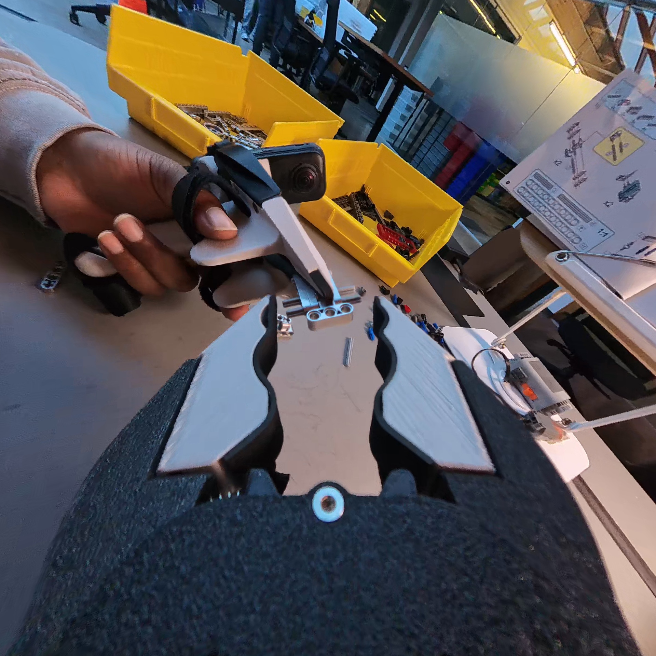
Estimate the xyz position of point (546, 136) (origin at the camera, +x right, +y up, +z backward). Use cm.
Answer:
(271.2, 238.5, -342.1)

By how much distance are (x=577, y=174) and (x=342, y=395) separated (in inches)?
12.98

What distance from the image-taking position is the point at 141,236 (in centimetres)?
15.9

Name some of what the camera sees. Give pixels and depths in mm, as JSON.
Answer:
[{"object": "grey electronic box", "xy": [532, 386], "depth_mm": 367}, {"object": "short grey axle", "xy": [347, 351], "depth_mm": 285}, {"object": "grey three-hole beam assembly", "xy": [330, 314], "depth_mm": 140}, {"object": "instruction booklet", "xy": [585, 170], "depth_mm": 280}]

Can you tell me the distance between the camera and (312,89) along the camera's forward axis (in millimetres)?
3334

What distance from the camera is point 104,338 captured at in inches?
7.30

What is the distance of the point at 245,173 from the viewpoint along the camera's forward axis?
160mm

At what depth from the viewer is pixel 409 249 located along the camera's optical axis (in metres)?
0.53

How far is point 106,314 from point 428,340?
21.7cm

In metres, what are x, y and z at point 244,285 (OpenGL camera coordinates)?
(-0.054, 0.027, -0.177)

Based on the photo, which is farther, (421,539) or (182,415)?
(182,415)

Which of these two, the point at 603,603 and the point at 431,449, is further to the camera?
the point at 431,449

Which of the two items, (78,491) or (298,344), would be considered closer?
(78,491)

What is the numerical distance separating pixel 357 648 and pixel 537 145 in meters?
4.98

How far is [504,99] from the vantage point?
12.260 ft

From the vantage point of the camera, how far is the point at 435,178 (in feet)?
15.93

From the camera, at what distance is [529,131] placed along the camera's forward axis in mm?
3550

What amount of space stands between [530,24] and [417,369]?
231.69 inches
